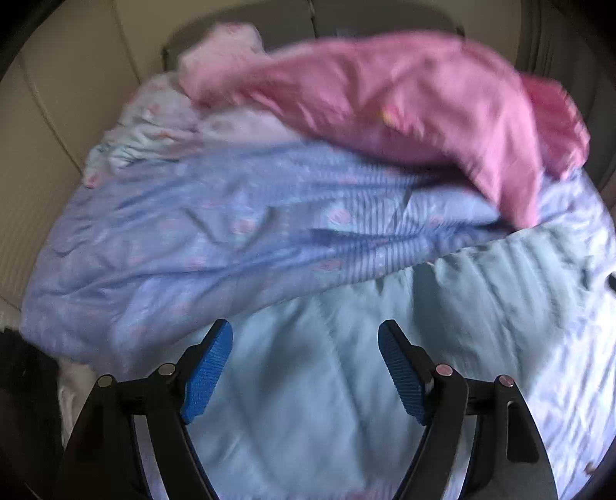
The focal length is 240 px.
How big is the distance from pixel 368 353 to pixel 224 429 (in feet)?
0.39

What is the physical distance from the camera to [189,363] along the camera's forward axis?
7.5cm

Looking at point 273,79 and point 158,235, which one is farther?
point 273,79

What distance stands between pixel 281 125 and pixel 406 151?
171 mm

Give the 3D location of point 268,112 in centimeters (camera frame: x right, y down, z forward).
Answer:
(-5.2, -21.4, 29.0)

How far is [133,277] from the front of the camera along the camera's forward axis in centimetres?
23.7

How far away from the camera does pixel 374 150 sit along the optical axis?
0.26m

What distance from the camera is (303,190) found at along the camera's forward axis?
0.814 ft

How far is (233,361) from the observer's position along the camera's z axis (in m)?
0.15

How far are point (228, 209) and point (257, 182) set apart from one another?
4.7cm

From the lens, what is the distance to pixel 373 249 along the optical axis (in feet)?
0.72

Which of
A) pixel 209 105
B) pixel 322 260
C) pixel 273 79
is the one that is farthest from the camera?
pixel 209 105

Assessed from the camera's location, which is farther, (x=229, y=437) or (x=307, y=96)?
(x=307, y=96)

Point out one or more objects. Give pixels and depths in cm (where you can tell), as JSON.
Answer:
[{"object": "purple striped floral sheet", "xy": [216, 246], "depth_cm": 23.6}, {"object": "pink duvet", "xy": [404, 104], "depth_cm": 21.4}, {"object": "beige padded wall", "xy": [54, 115]}]

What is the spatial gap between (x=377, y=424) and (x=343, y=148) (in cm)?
29.7

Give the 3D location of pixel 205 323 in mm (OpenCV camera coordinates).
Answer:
(-94, 60, 203)

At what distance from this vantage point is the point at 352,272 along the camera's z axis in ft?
0.69

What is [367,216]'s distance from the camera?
0.22 metres
